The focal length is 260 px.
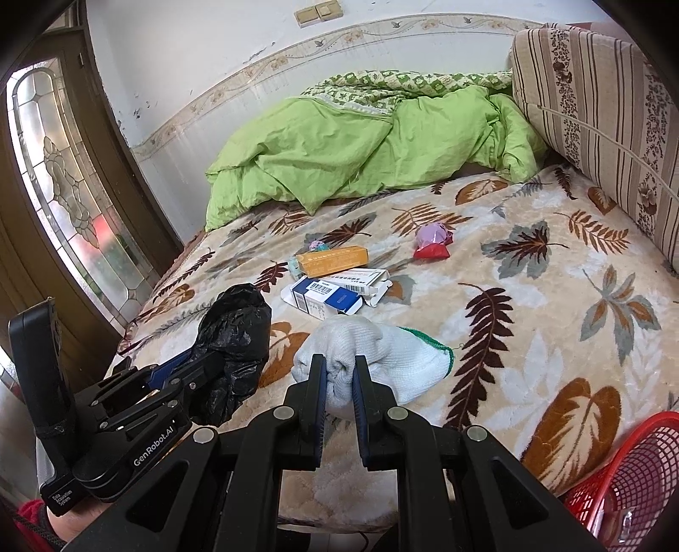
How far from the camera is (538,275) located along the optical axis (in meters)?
0.268

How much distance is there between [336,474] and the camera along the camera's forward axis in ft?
0.637

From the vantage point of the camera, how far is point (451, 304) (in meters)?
0.295

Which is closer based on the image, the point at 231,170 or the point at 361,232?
the point at 361,232

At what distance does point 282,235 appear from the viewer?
1.965ft

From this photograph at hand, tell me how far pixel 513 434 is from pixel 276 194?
0.702m

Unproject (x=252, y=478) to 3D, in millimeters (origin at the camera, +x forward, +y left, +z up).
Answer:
(49, 20, -45)

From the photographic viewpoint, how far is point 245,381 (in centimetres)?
18.5

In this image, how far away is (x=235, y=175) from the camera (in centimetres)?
71.4

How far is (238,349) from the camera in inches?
7.13

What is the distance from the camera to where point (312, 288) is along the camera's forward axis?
361 millimetres

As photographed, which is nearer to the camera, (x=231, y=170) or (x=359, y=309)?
(x=359, y=309)

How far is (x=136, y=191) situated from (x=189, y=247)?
1.668 ft

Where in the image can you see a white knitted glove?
(373,356)

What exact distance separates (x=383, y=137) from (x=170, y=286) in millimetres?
718

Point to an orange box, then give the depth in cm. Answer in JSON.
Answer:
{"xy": [333, 260], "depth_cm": 38.8}

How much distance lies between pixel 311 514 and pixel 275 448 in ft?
0.663

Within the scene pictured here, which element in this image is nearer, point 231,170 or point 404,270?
point 404,270

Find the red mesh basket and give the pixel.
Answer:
[628, 471]

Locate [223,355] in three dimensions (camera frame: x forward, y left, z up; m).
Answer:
(0.182, 0.086, -0.048)
